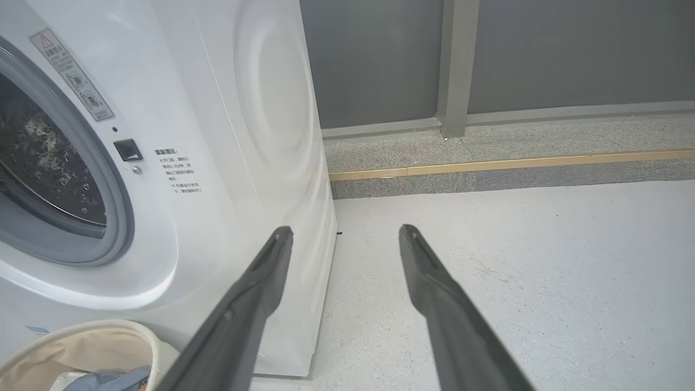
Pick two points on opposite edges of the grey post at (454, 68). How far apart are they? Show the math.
Actual size ≈ 11.2 cm
Edges: (439, 67), (472, 70)
Size in pixels = √((472 − 439)² + (70 − 67)²) = 33 px
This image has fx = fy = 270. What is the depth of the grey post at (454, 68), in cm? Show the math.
Depth = focal length × actual size / size in pixels = 270 × 11.2 / 33 = 91.6 cm
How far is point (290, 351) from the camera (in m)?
0.42
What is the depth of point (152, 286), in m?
0.38
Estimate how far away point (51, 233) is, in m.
0.40
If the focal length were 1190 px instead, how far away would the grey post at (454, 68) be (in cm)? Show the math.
Depth = focal length × actual size / size in pixels = 1190 × 11.2 / 33 = 403.9 cm
